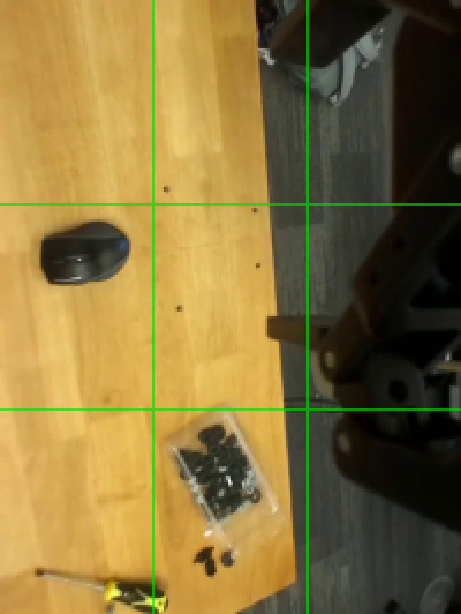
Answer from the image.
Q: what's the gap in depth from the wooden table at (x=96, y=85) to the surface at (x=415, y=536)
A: 155.0 centimeters
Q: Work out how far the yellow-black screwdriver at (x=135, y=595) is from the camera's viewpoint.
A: 67.5 centimeters
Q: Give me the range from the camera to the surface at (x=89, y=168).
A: 55.4 centimeters
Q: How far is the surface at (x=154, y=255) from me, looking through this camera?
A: 61.2 centimeters
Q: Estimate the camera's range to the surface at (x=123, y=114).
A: 55.9 centimeters
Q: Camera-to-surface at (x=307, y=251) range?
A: 158.2 centimeters
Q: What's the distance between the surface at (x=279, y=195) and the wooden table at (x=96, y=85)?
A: 101.1 centimeters
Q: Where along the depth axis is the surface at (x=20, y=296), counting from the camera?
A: 54.9 centimeters
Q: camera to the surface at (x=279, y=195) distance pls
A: 149.4 centimeters
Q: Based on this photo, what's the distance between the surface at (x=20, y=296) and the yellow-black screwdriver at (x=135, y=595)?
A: 44.5 centimeters
